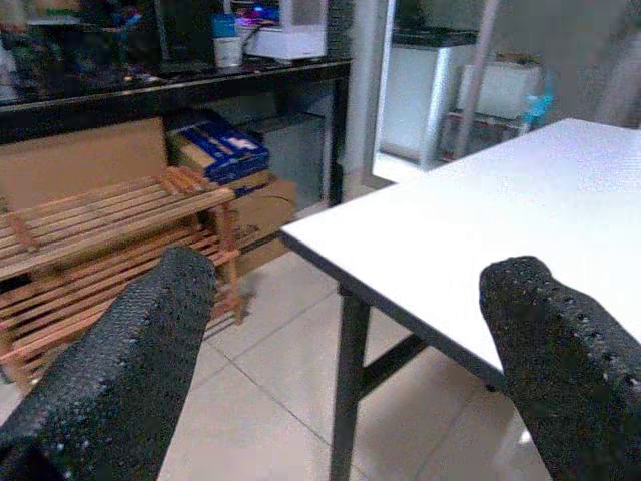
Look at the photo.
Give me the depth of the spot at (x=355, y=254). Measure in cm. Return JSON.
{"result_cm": 40.9}

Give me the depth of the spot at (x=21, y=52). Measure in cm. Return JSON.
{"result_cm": 91.9}

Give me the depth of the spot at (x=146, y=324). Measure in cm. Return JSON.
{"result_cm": 6.8}

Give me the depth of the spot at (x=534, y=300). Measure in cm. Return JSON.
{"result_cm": 8.1}

